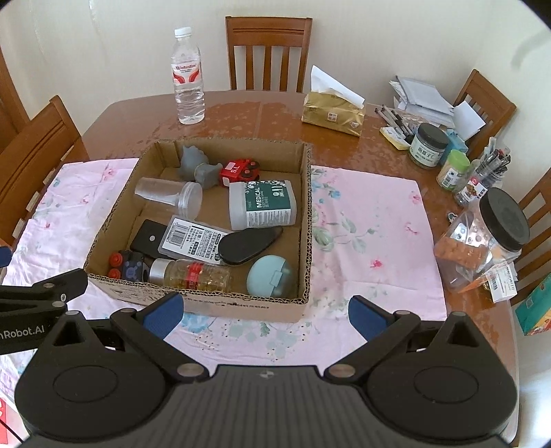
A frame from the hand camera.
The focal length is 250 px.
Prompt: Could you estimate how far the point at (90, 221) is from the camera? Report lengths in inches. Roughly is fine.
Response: It's roughly 14 inches from the lens.

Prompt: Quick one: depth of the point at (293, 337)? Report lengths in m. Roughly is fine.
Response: About 0.28 metres from the camera.

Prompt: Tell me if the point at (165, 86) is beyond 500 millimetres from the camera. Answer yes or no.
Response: Yes.

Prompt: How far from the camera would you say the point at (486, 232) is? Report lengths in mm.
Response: 233 millimetres.

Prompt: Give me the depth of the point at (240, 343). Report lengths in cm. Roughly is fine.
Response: I'd estimate 28 centimetres.

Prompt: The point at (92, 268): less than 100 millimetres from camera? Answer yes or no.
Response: No.

